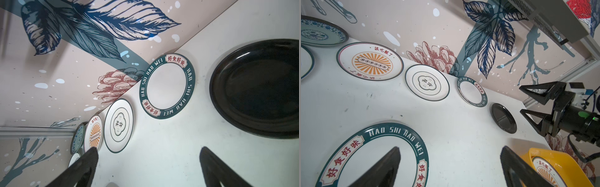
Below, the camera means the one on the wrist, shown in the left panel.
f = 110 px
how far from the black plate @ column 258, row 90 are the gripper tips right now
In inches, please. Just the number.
8
